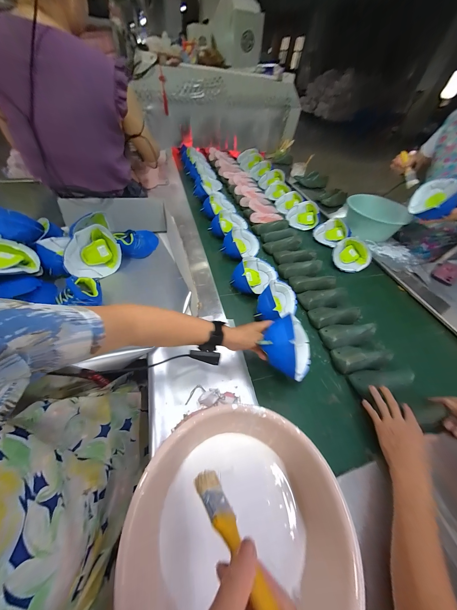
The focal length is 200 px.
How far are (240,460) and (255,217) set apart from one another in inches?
40.11

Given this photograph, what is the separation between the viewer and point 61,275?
0.645 metres

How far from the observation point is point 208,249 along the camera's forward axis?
889 millimetres

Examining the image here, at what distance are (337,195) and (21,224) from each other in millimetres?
1557

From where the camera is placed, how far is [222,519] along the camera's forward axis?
0.225 m

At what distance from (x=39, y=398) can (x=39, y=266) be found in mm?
402

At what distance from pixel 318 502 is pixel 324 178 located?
174.9 centimetres

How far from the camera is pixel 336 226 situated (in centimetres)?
104.9

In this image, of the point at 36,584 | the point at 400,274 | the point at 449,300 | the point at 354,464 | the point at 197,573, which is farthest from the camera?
the point at 400,274

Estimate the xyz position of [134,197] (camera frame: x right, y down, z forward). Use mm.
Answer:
(-383, -436, 818)

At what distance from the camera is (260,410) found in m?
0.368

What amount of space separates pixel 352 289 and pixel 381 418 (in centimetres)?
53.8

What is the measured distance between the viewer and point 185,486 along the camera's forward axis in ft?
1.395

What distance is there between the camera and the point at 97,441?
1.351ft

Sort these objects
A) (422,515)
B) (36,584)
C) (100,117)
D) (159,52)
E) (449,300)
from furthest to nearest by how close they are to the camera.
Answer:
(159,52) > (449,300) > (100,117) > (422,515) > (36,584)

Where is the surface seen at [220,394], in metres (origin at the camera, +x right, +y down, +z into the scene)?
(-0.019, 0.212, 0.477)

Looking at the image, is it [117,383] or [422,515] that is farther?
[117,383]

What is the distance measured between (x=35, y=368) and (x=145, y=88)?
1.858 metres

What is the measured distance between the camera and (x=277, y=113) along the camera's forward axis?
1.639 meters

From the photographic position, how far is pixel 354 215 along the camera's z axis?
3.618ft

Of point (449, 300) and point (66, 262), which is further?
point (449, 300)

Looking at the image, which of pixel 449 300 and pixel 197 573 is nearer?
pixel 197 573

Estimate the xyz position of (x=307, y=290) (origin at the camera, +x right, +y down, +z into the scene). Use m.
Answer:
(0.308, -0.055, 0.786)
